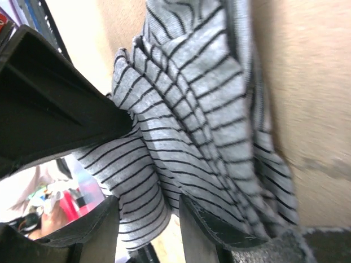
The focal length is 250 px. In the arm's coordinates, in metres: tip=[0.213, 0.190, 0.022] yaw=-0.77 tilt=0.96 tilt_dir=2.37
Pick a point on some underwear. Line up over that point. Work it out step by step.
Underwear: pixel (193, 102)
Where the gripper would land: (172, 185)
Offset right in the picture ≈ 0.012 m
Offset up in the picture ≈ 0.070 m
Picture right, in the arm's axes = (cos(yaw), sin(yaw)) = (cos(-0.77), sin(-0.77)) = (0.718, -0.696)
Picture up, in the arm's axes = (-sin(yaw), cos(yaw)) = (0.696, 0.718)
Move = offset right × picture right + offset up × picture up = 0.012 × (0.718, -0.696) + 0.070 × (0.696, 0.718) = (0.057, 0.042) m
Target = tip + move = (0.213, 0.190) + (0.057, 0.042) = (0.270, 0.232) m
Length of the move = √(0.057² + 0.042²) = 0.071 m
Lined up before the move (within 0.02 m)? 0.071 ≥ 0.02, so no
